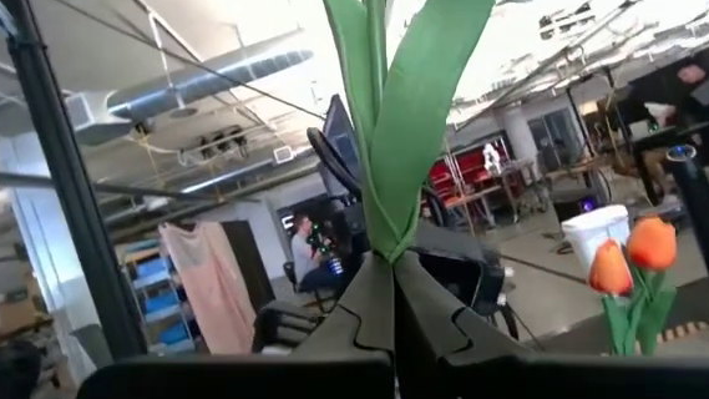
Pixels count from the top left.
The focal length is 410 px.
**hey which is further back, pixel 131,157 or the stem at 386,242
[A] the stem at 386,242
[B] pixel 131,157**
B

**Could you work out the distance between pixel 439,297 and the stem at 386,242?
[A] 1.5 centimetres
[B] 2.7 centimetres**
B

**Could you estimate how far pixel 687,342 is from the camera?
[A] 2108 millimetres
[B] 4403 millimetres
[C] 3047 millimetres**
A

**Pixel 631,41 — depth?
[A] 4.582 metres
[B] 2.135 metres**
A

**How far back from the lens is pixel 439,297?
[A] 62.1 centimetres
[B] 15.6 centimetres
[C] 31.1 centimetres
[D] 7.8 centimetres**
D

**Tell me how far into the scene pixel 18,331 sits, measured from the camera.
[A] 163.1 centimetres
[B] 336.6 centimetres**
B

